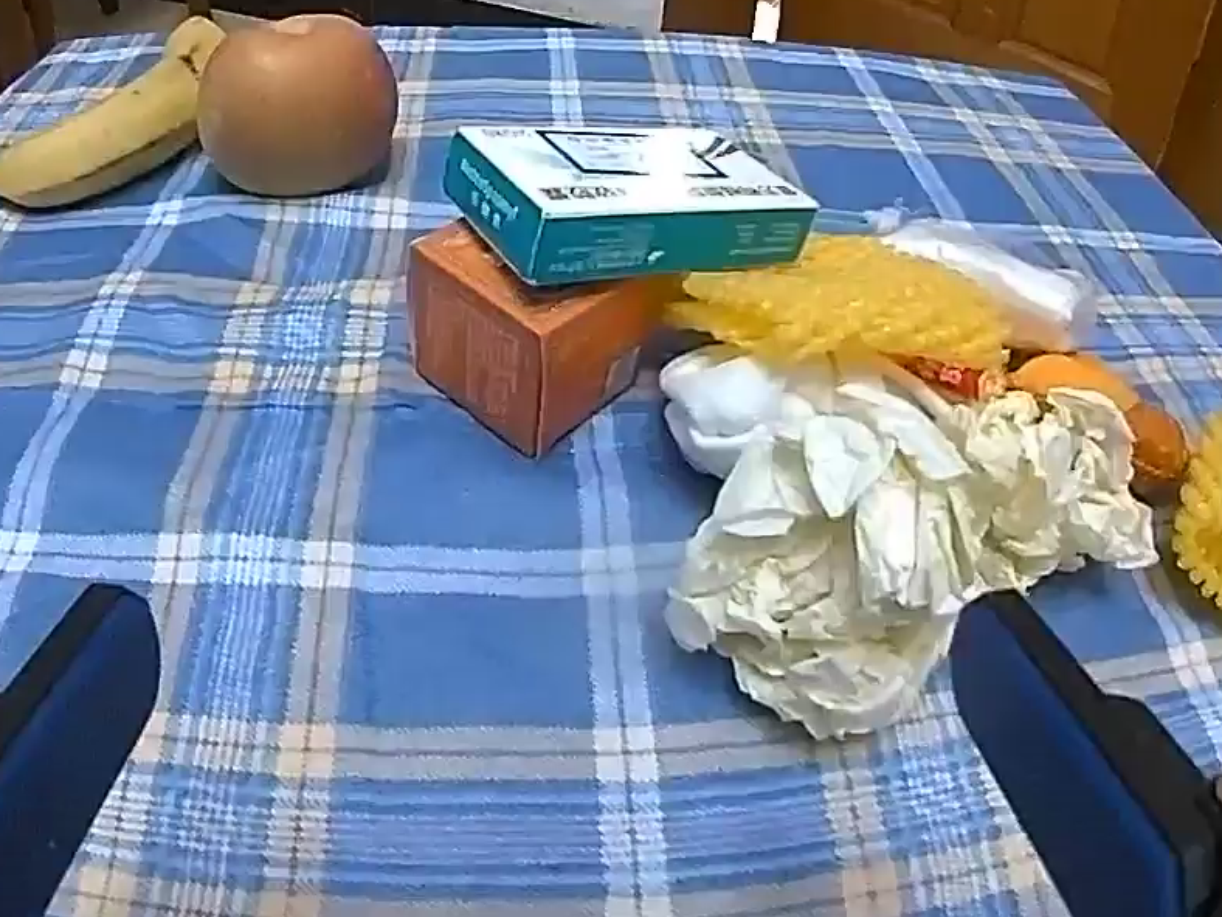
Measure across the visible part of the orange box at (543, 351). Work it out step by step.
Physical span ≈ 6.3 cm
Edge pixels: (408, 313), (633, 377)
Span in the image = √((633 - 408)² + (377 - 313)²) = 234 px
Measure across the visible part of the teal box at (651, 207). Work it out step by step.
Physical span ≈ 9.6 cm
Edge pixels: (458, 207), (816, 207)
Span in the image = 816 - 458 = 358 px
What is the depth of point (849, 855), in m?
0.166
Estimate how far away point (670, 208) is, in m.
0.229
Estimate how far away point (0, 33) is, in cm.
117.4
